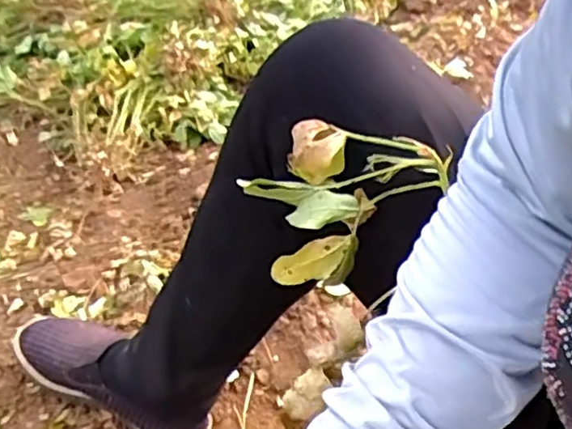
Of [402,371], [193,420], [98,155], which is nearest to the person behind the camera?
[402,371]

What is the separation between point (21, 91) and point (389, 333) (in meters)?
1.144

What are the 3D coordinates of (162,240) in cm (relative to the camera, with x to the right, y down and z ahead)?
(-18.7, 4.0, 95.9)

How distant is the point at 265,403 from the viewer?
2.442 ft

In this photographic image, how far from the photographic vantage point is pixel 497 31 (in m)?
1.654

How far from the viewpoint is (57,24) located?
144.3 cm

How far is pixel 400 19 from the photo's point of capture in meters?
1.873

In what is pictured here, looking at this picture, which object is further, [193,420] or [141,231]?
[141,231]

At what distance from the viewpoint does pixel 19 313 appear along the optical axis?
837 mm

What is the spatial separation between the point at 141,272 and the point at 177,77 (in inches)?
25.49

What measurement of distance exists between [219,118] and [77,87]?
0.976ft

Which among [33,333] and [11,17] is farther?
[11,17]

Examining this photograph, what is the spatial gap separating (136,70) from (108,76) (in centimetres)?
7.0

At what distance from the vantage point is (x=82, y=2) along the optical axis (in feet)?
4.971

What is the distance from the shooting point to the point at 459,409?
0.315 m

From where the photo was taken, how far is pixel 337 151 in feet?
1.253

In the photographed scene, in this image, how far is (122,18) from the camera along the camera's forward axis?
150.2cm

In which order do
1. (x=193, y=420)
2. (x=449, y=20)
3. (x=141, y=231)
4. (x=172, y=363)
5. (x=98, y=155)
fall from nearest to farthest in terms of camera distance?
(x=172, y=363) < (x=193, y=420) < (x=141, y=231) < (x=98, y=155) < (x=449, y=20)

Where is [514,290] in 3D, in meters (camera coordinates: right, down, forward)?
(0.116, 0.038, 0.322)

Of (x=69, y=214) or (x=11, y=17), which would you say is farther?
(x=11, y=17)

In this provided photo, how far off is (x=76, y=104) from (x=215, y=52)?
392 mm

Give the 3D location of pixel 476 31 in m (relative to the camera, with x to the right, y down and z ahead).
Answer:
(0.496, -0.474, 1.655)

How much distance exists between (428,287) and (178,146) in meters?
1.039
